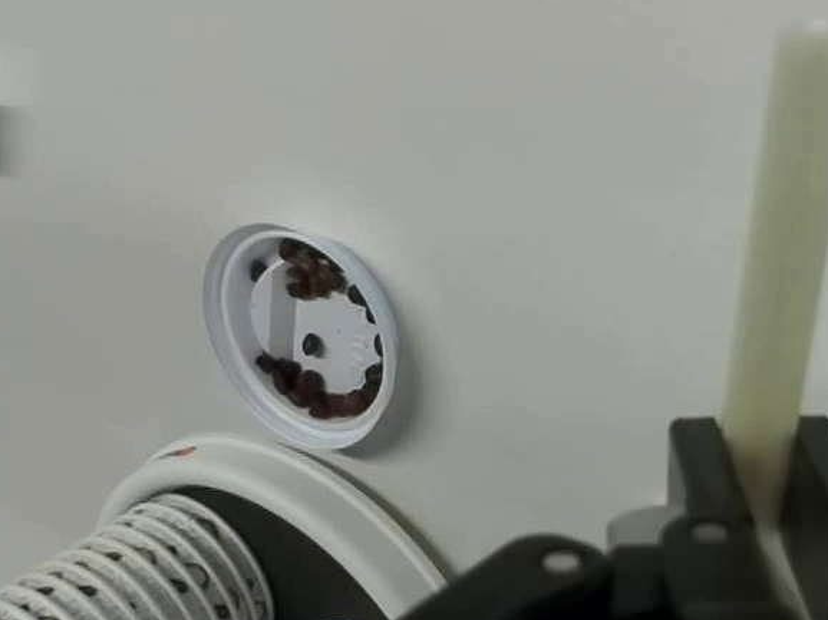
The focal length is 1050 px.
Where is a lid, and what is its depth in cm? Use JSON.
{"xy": [296, 307], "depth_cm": 43.4}
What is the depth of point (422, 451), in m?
0.431
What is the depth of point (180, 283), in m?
0.466
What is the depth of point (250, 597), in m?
0.476
